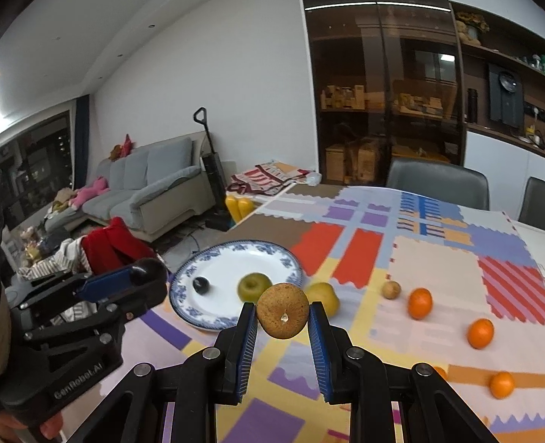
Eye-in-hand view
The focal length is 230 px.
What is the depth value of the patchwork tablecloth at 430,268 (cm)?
approx. 33cm
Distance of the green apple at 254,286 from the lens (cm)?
approx. 29cm
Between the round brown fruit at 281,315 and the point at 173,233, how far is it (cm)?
approx. 229cm
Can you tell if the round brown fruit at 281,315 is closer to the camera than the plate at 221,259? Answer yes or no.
yes
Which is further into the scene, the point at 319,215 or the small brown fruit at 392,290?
the point at 319,215
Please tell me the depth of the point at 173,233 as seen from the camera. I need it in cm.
approx. 217cm
